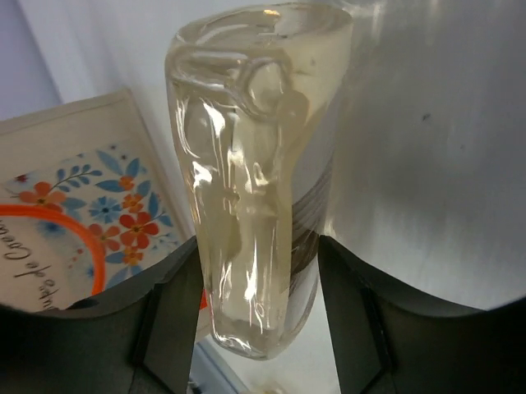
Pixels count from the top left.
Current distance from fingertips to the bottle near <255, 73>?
8.3 cm, roughly.
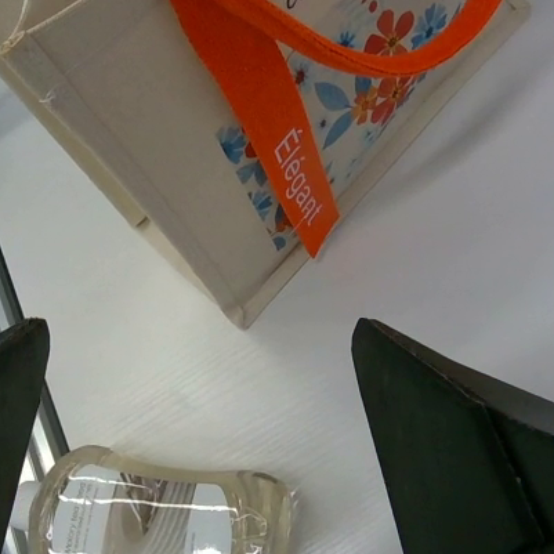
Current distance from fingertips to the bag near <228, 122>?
15.3 cm, roughly.
